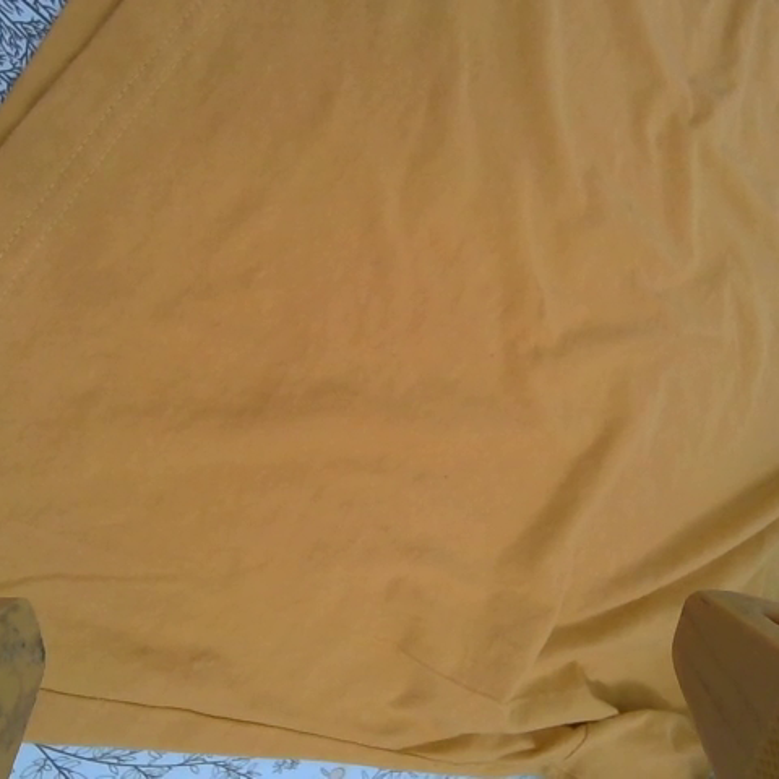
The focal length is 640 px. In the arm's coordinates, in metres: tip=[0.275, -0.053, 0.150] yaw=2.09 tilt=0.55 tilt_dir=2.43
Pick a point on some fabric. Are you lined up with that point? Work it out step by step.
Fabric: at (356, 356)
Where the gripper would land: (142, 400)
Error right in the image ≈ 0.083 m
Error up in the image ≈ 0.004 m
Image right, in the arm's axes = (cos(yaw), sin(yaw)) = (cos(2.09), sin(2.09)) = (-0.496, 0.868)
Image up, in the arm's axes = (-sin(yaw), cos(yaw)) = (-0.868, -0.496)
Move = error right * image right + error up * image up = 0.083 * (-0.496, 0.868) + 0.004 * (-0.868, -0.496) = (-0.045, 0.070) m
New position = tip + move = (0.275, -0.053) + (-0.045, 0.070) = (0.230, 0.017) m
Length of the move = sqrt((-0.045)^2 + 0.070^2) = 0.083 m
Lined up (within 0.02 m)? 0.083 >= 0.02, so no
